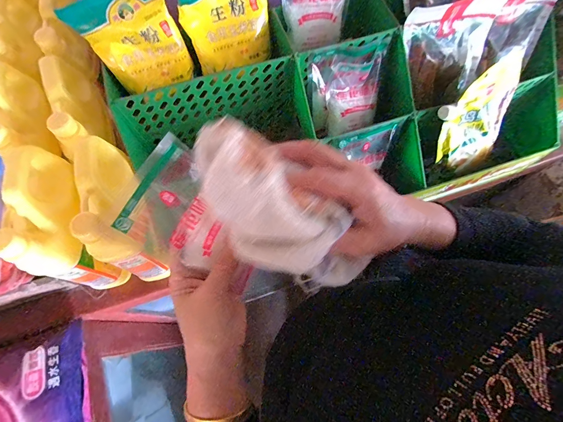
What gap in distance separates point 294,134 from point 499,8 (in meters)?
0.337

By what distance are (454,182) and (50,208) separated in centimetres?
57.7

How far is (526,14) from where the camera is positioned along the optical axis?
1.439 ft

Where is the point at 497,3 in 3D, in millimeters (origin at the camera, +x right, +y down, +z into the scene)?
(296, -285, 410)

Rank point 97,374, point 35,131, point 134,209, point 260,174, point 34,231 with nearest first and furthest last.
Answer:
point 260,174 → point 134,209 → point 34,231 → point 35,131 → point 97,374

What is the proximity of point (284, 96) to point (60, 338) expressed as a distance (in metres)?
0.487

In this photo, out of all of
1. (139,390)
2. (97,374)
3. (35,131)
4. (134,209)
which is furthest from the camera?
(139,390)

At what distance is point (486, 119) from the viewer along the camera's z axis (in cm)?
46.6

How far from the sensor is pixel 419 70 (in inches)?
17.94

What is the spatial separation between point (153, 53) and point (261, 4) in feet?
0.533

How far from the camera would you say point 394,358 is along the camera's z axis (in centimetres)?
37.1

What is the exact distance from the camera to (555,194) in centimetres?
65.2

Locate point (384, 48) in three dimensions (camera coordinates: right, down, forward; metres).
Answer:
(0.148, -0.234, 0.429)

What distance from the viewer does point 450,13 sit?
411 mm

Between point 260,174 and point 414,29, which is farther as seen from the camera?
point 414,29

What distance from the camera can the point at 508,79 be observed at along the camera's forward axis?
44.4cm

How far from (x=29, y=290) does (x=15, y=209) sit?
19.1cm

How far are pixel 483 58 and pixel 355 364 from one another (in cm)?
49.3

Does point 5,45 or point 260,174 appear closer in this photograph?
point 260,174

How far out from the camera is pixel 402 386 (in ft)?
1.168

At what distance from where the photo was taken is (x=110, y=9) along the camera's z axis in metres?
0.347

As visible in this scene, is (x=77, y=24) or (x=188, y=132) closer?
(x=77, y=24)

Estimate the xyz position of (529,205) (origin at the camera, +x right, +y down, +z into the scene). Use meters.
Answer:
(0.587, -0.013, 0.709)
